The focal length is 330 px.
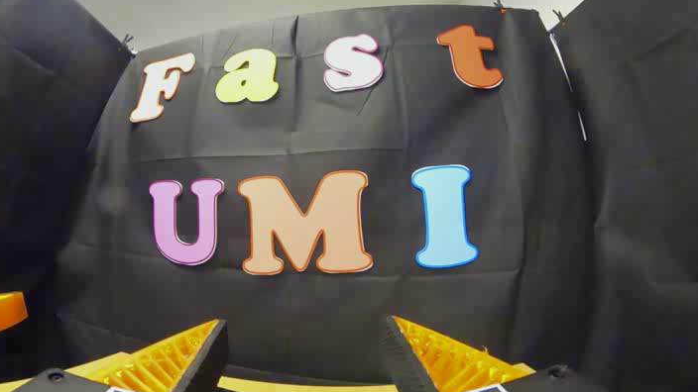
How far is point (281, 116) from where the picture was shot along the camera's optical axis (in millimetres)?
993

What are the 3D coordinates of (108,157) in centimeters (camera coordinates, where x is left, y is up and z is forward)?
(96.3, 18.6, 105.8)

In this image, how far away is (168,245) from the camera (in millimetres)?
922

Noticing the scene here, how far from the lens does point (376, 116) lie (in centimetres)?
94.6

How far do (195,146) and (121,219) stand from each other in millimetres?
422

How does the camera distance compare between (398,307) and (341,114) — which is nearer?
(398,307)

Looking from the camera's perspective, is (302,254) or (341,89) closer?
(302,254)

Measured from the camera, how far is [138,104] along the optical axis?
1.10 meters

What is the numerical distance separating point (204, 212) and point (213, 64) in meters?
0.67

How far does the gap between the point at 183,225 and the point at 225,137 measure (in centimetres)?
35.3

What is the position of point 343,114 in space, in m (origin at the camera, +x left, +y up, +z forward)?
(0.011, 0.280, 0.963)

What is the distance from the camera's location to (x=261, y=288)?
2.803 ft

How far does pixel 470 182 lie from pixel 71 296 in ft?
5.00

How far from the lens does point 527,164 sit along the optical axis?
0.84m

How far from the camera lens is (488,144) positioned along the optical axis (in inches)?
34.40

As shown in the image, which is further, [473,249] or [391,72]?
[391,72]

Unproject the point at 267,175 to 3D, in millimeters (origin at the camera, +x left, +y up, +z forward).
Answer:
(237, 70, 938)

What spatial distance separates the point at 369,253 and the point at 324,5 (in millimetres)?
2286

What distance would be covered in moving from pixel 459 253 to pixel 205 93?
3.401ft

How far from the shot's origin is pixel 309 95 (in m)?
1.00

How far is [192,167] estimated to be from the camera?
984 mm
